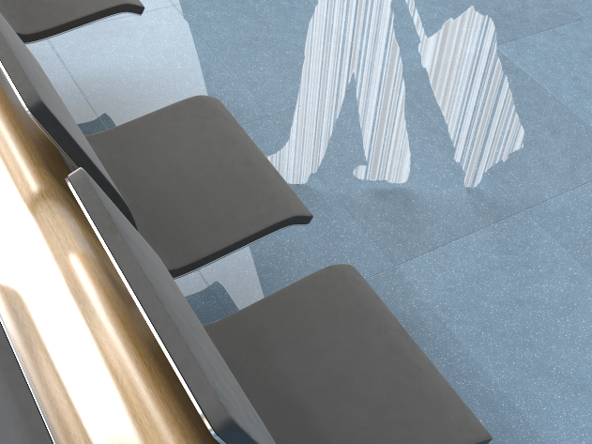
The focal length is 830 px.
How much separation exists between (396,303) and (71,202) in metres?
1.04

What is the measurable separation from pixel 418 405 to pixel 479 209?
1091mm

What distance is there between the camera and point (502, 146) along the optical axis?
2.47m

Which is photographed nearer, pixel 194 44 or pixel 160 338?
pixel 160 338

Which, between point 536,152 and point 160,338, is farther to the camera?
point 536,152

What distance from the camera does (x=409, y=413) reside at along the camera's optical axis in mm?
1540

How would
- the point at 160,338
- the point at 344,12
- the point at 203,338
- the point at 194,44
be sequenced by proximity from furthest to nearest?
the point at 194,44 → the point at 344,12 → the point at 203,338 → the point at 160,338

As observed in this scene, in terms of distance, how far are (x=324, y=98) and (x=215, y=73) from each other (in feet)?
2.35

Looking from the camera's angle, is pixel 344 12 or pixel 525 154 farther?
pixel 525 154

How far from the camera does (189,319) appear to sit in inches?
48.7

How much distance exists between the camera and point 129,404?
43.1 inches

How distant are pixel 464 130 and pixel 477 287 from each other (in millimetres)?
468

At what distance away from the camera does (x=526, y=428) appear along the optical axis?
199cm

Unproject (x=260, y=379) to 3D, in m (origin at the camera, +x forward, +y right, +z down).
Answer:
(1.60, -0.07, 0.30)

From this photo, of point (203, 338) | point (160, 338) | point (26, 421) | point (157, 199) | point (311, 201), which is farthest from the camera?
point (311, 201)

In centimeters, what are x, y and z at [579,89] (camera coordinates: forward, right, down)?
(299, 104, -48)

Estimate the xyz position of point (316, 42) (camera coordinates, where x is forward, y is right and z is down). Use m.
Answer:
(2.18, 0.05, -0.47)

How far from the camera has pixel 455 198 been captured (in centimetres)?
255

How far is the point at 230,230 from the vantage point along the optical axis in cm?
185

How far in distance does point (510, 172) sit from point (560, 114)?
0.39 m

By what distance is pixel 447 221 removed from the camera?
2475 mm

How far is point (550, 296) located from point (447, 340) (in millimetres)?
353

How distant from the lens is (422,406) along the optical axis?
60.9 inches
